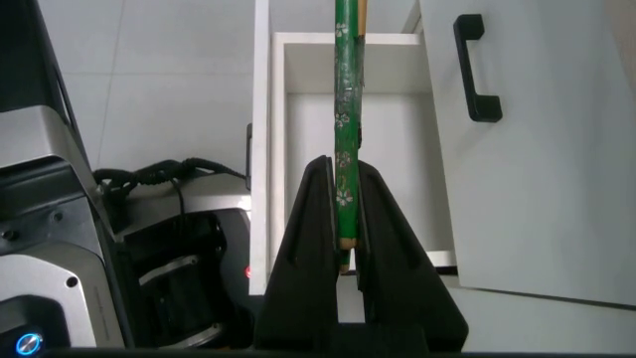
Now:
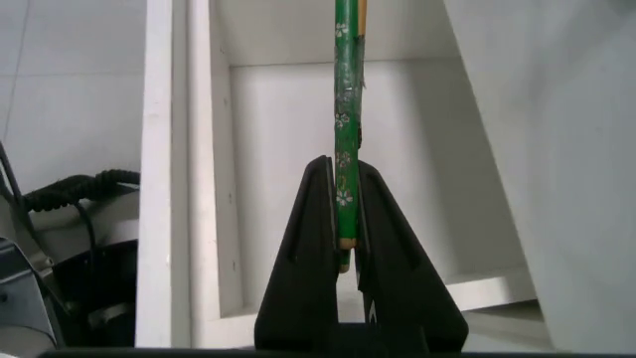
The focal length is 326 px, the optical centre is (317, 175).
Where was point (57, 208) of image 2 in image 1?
[159, 183]
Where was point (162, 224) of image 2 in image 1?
[257, 207]
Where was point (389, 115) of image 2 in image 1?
[400, 136]
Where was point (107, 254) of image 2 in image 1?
[189, 218]
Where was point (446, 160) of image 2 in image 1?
[440, 172]
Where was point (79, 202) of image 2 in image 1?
[174, 180]
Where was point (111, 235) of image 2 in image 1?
[190, 205]
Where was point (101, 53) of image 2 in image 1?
[176, 55]
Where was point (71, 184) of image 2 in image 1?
[166, 166]
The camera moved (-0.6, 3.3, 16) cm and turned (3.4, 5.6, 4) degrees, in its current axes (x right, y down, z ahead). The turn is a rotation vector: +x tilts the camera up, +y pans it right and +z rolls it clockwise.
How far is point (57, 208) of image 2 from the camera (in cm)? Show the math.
Same point in image 1: (159, 183)
Lens distortion: small
Without the rotation = (159, 183) rotated by (-3.4, -5.6, -4) degrees = (118, 216)
Disparity in x = 118 - 57 = 61 px
Pixels from centre = 118 - 317 = -199 px
Depth = (focal length × move right - pixels from centre × move ahead) / disparity = (326 × (-0.6) - (-199) × 16) / 61 = (-195.6 - (-3184)) / 61 = 2988.4 / 61 = 49.0 cm
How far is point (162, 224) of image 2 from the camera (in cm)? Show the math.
Same point in image 1: (257, 207)
Lens distortion: small
Without the rotation = (257, 207) rotated by (-3.4, -5.6, -4) degrees = (226, 233)
Disparity in x = 226 - 162 = 64 px
Pixels from centre = 226 - 317 = -91 px
Depth = (focal length × move right - pixels from centre × move ahead) / disparity = (326 × (-0.6) - (-91) × 16) / 64 = (-195.6 - (-1456)) / 64 = 1260.4 / 64 = 19.7 cm
